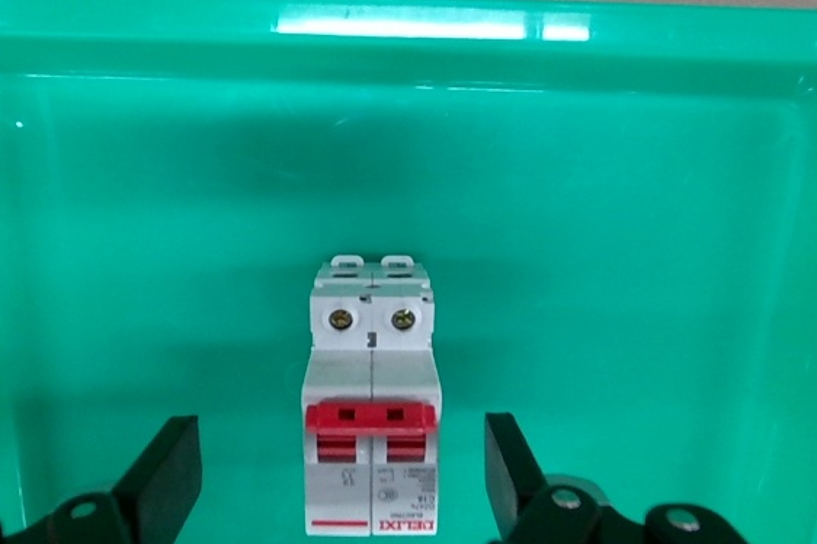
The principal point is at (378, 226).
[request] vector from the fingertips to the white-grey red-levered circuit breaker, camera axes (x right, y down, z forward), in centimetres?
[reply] (0.9, -1.7, -2.2)
